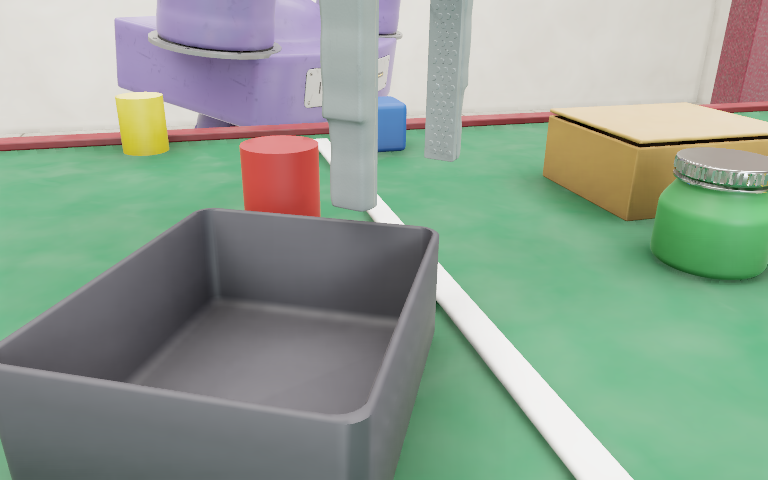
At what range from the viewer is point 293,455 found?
0.493 feet

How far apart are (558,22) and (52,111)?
3.62m

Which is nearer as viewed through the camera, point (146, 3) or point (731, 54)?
point (731, 54)

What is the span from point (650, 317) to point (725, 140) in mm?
263

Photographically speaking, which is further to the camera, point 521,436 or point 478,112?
point 478,112

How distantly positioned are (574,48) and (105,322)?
5.10 metres

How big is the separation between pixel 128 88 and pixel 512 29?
4.17 meters

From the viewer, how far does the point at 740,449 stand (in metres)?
0.21

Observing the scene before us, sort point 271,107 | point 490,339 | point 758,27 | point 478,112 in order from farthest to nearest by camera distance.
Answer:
point 478,112 → point 758,27 → point 271,107 → point 490,339

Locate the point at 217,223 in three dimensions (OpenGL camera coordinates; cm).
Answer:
(-7.5, 0.7, -27.9)

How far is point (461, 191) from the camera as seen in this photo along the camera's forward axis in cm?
46.7

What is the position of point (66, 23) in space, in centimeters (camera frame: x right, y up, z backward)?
(-194.8, 132.8, -379.1)

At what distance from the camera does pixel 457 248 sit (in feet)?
1.20

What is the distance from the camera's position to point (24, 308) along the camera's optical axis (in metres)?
0.29

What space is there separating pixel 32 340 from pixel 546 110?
5.03 meters

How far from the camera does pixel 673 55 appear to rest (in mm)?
5092

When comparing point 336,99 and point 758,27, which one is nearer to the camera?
point 336,99

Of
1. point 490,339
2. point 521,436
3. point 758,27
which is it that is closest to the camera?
point 521,436

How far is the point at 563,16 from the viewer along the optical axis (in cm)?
469.3

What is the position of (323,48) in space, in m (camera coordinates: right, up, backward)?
(-0.022, 0.071, -0.228)

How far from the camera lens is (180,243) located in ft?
0.85

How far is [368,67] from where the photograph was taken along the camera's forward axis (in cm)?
22.8

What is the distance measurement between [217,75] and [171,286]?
2.028 feet
